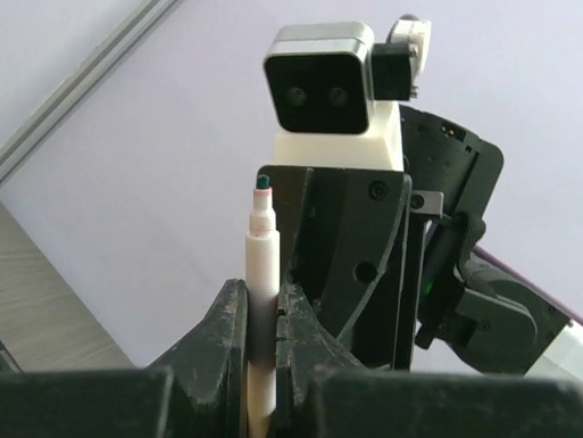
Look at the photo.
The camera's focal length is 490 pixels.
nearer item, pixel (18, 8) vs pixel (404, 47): pixel (404, 47)
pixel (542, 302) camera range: 282 mm
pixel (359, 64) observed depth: 188 mm
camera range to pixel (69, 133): 756 mm
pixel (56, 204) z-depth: 751 mm
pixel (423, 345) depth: 276 mm
